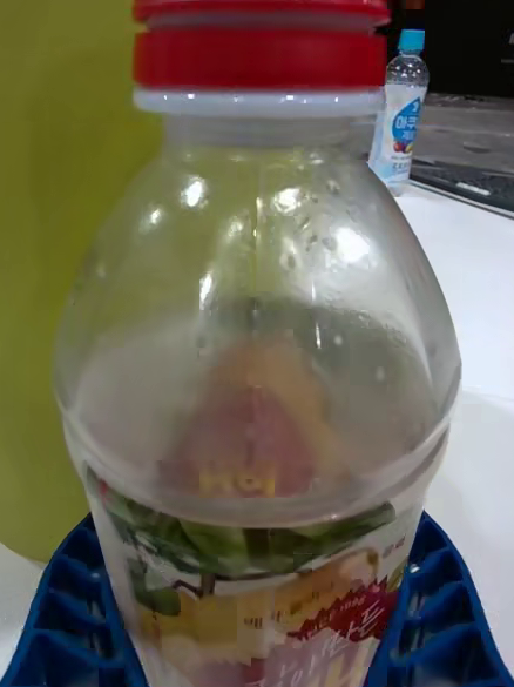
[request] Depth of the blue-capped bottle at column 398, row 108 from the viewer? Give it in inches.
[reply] 23.9
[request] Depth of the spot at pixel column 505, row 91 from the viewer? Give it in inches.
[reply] 185.7
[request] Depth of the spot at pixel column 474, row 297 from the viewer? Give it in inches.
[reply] 16.8
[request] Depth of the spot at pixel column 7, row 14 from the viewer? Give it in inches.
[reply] 3.1
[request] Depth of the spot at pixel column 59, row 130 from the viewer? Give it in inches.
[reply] 3.5
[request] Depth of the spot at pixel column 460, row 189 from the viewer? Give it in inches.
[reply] 27.0
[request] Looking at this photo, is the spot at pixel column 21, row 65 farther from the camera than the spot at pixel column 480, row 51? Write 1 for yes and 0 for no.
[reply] 0
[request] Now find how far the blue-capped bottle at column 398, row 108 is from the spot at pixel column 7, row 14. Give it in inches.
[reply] 24.7
